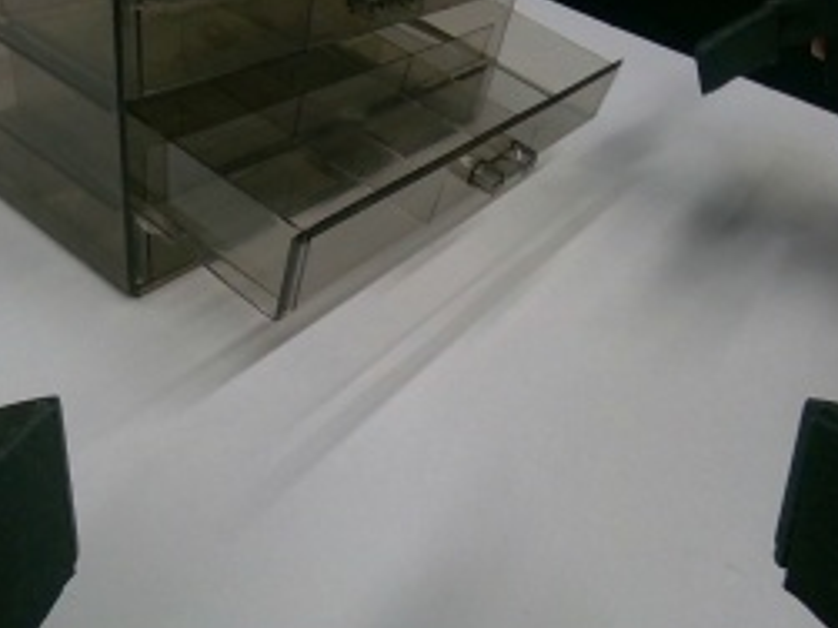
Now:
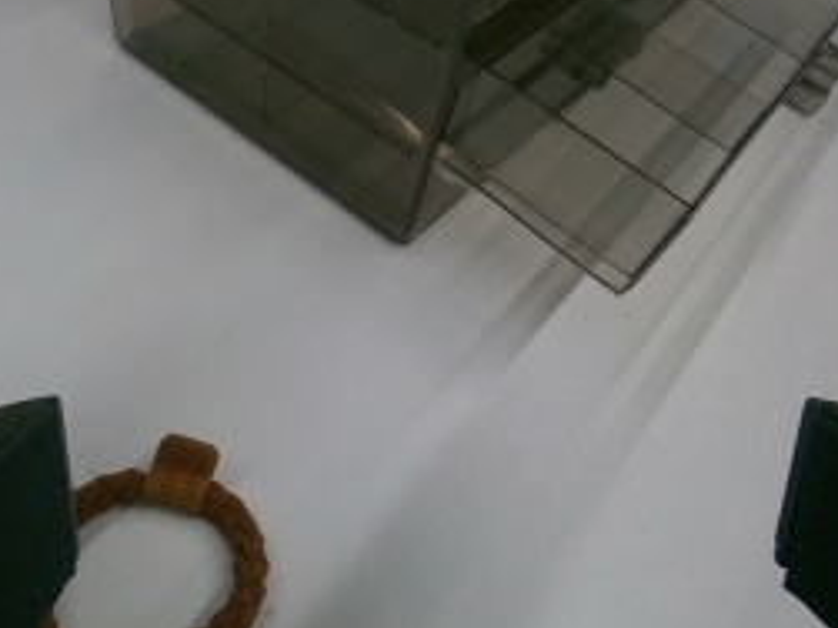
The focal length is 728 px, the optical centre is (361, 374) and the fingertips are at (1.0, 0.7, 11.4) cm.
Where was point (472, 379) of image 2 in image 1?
[168, 405]
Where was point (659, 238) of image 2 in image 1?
[285, 260]
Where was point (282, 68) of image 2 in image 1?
[50, 162]
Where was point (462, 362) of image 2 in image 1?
[163, 392]
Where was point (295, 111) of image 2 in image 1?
[62, 196]
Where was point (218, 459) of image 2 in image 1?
out of view
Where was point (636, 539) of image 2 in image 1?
[289, 548]
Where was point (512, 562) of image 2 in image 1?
[156, 561]
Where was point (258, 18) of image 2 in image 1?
[39, 126]
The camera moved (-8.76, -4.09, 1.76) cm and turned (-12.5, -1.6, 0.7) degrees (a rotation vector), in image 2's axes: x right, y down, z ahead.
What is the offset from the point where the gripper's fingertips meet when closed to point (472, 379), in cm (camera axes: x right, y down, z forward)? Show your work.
In image 1: (168, 405)
Lens distortion: small
With the camera's turn undone = (168, 405) rotated by (12.5, 1.6, -0.7) degrees = (187, 247)
Parallax in x = 187 - 472 = -285 px
Pixels from centre = 187 - 361 = -174 px
Depth = (focal length * move right - pixels from centre * move ahead) / parallax = (728 * (-8.76) - (-174) * 1.76) / (-285) = (-6377.28 - (-306.24)) / (-285) = -6071.04 / (-285) = 21.3 cm
Right of the camera = (x - centre x) * depth / focal length = (472 - 361) * 21.3 / 728 = 3.2 cm
Down from the camera = (y - centre y) * depth / focal length = (379 - 374) * 21.3 / 728 = 0.1 cm
From the fingertips = (right, down, depth) - fingertips = (3.2, 0.1, 21.3) - (1.0, 0.7, 11.4) = (2.2, -0.6, 9.9) cm
Between the fingers? no
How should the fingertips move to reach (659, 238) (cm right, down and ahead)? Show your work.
In image 1: (285, 260)
Lens distortion: small
With the camera's turn undone = (285, 260) rotated by (12.5, 1.6, -0.7) degrees = (299, 90)
Parallax in x = 299 - 659 = -360 px
Pixels from centre = 299 - 361 = -62 px
Depth = (focal length * move right - pixels from centre * move ahead) / parallax = (728 * (-8.76) - (-62) * 1.76) / (-360) = (-6377.28 - (-109.12)) / (-360) = -6268.16 / (-360) = 17.4 cm
Right of the camera = (x - centre x) * depth / focal length = (659 - 361) * 17.4 / 728 = 7.1 cm
Down from the camera = (y - centre y) * depth / focal length = (238 - 374) * 17.4 / 728 = -3.3 cm
From the fingertips = (right, down, depth) - fingertips = (7.1, -3.3, 17.4) - (1.0, 0.7, 11.4) = (6.1, -4.0, 6.0) cm
Between the fingers? no
